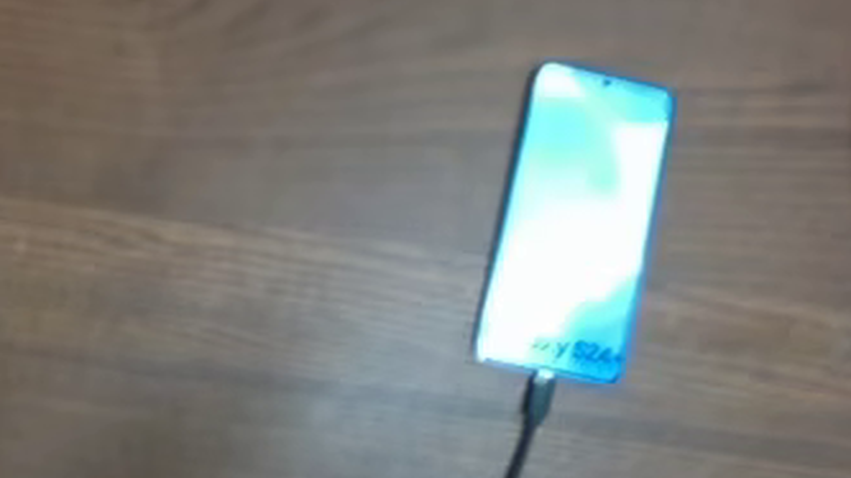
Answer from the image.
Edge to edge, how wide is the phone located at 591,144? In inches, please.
About 2.9 in
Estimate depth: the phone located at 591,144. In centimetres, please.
About 42.4 cm
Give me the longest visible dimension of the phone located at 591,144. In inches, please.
About 6.1 in
